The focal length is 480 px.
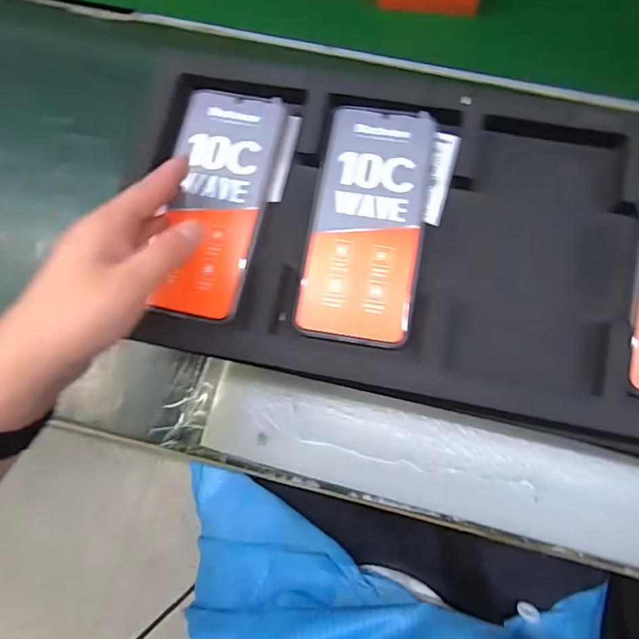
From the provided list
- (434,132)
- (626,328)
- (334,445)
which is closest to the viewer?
(626,328)

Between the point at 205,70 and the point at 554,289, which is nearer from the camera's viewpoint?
the point at 554,289

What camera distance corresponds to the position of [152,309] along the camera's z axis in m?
0.351

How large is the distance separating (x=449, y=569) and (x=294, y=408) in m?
0.238

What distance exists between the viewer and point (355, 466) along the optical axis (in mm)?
400

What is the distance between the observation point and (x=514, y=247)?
0.330 m

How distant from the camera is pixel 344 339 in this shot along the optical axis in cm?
33.6

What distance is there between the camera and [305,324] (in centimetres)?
33.3

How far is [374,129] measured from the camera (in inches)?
13.46

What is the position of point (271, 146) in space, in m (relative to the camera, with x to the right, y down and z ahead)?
(-0.034, -0.129, 0.356)

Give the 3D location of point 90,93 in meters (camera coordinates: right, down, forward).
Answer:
(-0.227, -0.229, 0.500)

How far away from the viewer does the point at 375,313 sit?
0.326 meters

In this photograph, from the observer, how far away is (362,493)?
0.397m

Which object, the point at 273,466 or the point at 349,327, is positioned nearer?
the point at 349,327

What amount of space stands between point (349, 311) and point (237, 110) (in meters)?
0.178

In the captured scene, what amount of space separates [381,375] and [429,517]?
0.433 feet

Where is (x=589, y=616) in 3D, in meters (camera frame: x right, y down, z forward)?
(0.264, 0.287, 0.463)

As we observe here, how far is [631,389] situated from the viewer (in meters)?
0.291

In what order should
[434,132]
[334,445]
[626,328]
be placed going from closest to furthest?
[626,328] → [434,132] → [334,445]

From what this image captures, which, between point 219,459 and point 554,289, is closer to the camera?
point 554,289

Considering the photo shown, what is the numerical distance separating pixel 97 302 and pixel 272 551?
13.18 inches

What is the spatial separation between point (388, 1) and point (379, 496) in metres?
0.460

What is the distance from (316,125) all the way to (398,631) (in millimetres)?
364
